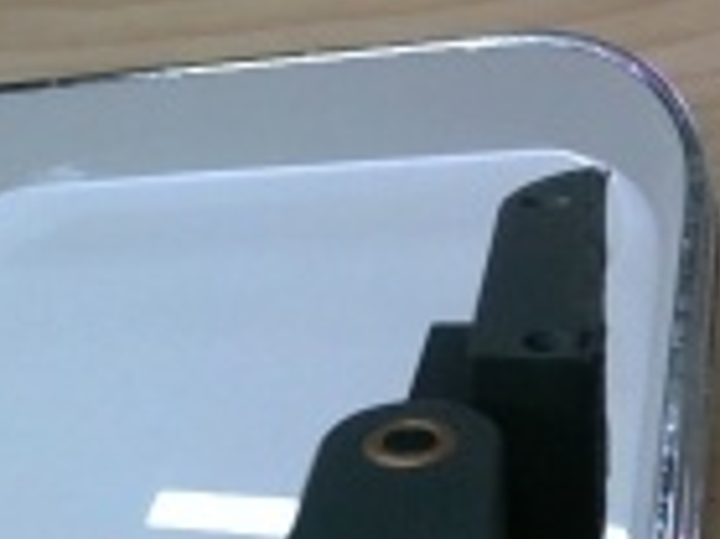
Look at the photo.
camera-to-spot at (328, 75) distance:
19.1 centimetres
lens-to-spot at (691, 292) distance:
11.8 centimetres
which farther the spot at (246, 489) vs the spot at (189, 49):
the spot at (189, 49)
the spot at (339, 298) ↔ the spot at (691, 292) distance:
7.7 centimetres
